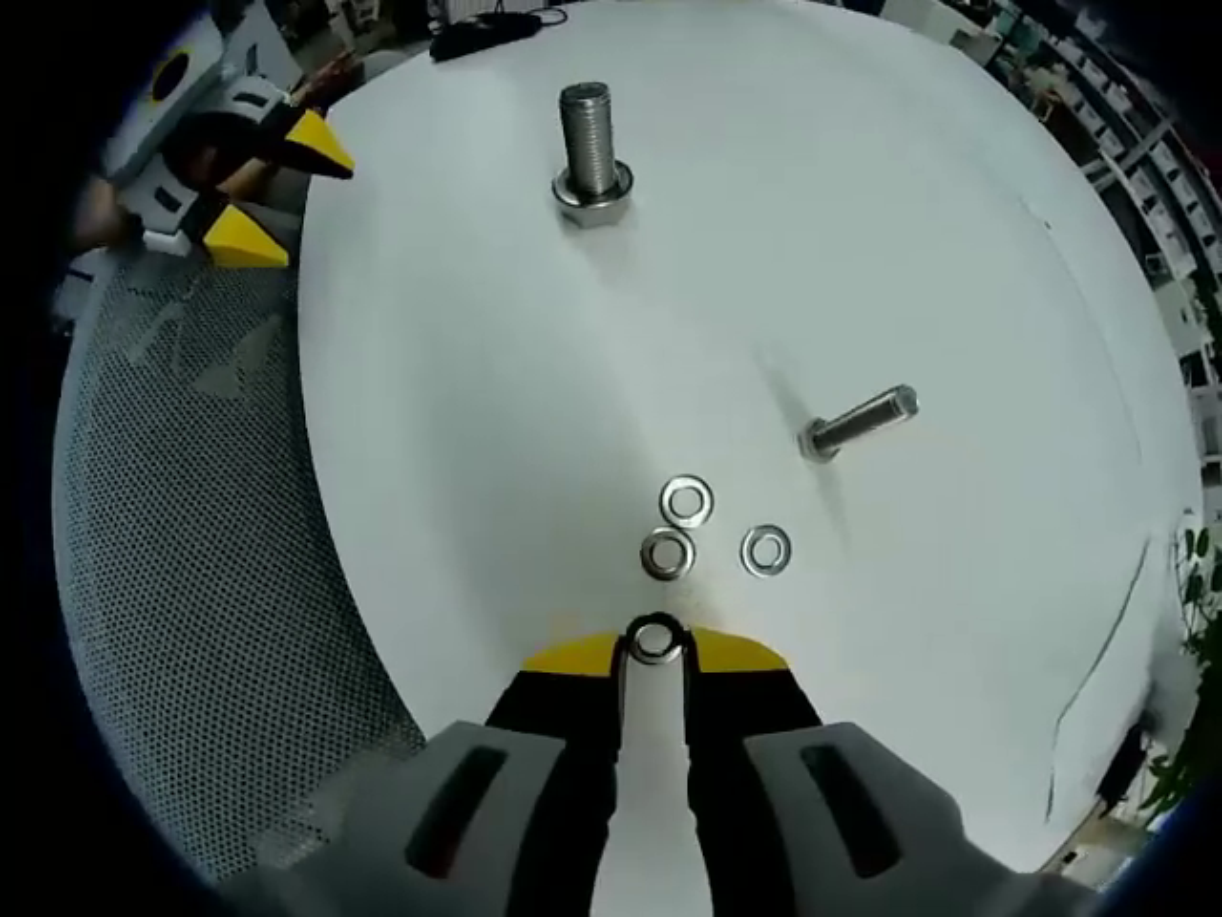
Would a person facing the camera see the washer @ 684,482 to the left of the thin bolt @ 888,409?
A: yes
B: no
B: no
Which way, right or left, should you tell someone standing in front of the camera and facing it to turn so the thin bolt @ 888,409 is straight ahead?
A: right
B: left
B: left
